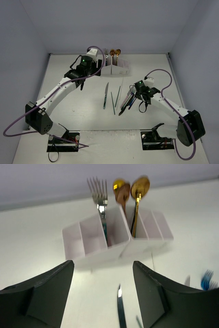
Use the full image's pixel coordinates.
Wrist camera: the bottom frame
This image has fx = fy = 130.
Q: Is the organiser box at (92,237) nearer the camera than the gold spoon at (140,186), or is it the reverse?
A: the gold spoon
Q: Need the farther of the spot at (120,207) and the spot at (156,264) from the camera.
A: the spot at (156,264)
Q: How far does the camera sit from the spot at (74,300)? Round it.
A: 35 centimeters
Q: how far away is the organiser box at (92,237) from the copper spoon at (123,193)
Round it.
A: 16 centimeters
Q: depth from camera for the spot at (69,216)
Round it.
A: 44 centimeters
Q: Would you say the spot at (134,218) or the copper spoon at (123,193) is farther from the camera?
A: the spot at (134,218)
